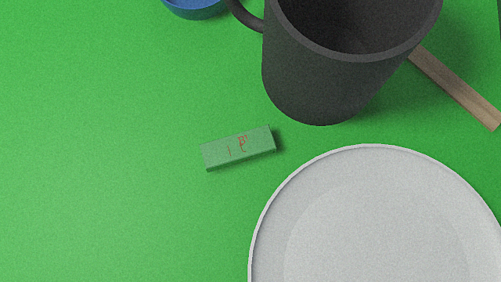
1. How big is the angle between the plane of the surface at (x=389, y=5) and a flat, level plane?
90°
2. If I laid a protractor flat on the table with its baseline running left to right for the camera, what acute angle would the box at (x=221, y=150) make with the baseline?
17°
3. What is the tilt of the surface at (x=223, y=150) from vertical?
90°
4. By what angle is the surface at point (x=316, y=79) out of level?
90°
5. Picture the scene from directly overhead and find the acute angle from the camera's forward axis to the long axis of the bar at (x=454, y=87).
44°
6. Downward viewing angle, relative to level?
76°
